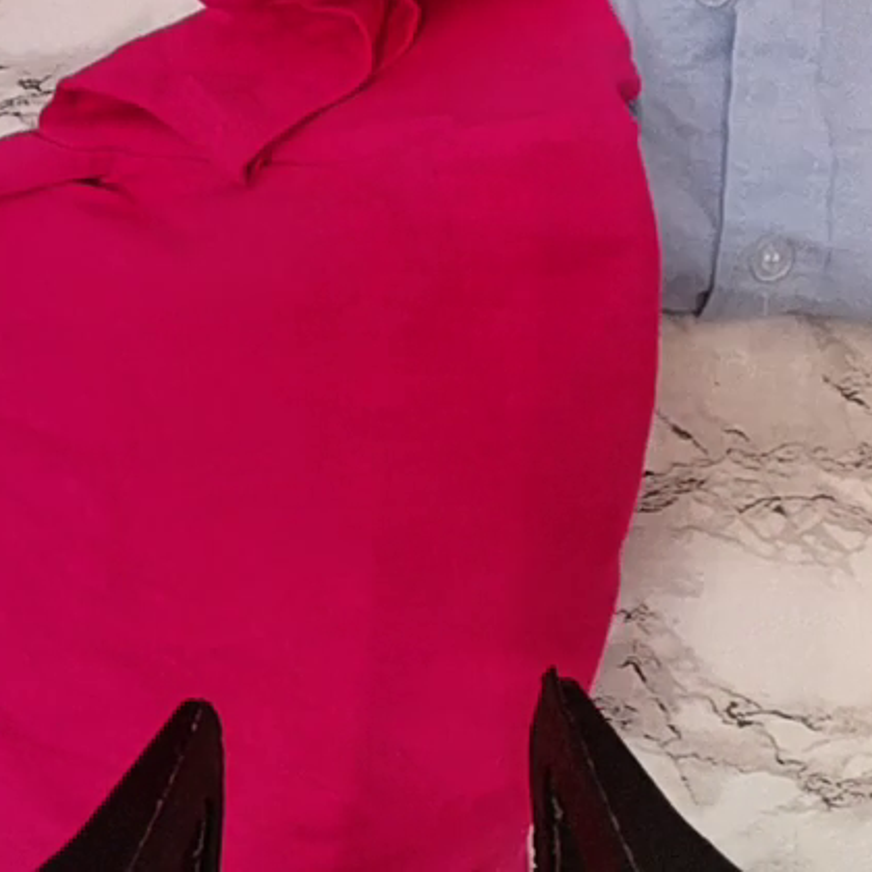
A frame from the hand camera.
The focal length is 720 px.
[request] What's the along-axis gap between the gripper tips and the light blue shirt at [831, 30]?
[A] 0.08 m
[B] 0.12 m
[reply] B
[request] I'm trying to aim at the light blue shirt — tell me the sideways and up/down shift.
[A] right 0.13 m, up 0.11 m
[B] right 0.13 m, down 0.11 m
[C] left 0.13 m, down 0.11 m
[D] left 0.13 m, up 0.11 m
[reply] A
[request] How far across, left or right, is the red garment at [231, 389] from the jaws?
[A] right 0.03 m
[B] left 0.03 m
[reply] B
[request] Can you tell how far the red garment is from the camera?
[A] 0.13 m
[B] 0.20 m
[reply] B
